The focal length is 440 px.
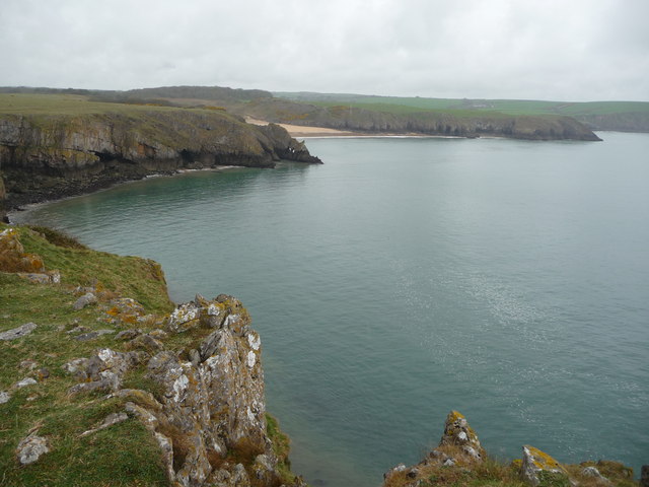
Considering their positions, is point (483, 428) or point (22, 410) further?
point (483, 428)

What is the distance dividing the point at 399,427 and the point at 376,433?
1.31m

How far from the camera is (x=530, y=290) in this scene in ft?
136

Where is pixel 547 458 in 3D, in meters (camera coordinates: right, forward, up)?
(7.33, 14.66, -7.07)

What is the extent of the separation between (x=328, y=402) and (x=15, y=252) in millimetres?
19981

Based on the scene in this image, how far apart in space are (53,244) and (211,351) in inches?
1080

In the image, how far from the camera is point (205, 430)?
47.7 ft

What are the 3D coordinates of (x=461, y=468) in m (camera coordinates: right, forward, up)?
(4.57, 14.80, -7.47)

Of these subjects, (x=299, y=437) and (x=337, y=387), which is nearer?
(x=299, y=437)

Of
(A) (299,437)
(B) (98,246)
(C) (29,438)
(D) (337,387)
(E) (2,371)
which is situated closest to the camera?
(C) (29,438)

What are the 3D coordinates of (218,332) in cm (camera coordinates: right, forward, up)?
(-402, 1686, -336)

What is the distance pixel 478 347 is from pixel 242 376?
19.9m

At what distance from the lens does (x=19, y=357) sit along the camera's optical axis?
1520 centimetres

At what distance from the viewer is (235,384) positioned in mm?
16641

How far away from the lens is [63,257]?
32188mm

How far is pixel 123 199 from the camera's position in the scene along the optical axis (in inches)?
2950

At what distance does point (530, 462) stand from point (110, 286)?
27.2m

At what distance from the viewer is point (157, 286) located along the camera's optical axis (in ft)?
118

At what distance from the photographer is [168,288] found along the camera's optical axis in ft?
129

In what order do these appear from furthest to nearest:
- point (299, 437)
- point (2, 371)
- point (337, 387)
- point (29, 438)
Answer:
point (337, 387)
point (299, 437)
point (2, 371)
point (29, 438)

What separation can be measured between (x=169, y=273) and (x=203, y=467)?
32846 mm

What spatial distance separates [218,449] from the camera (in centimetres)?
1475
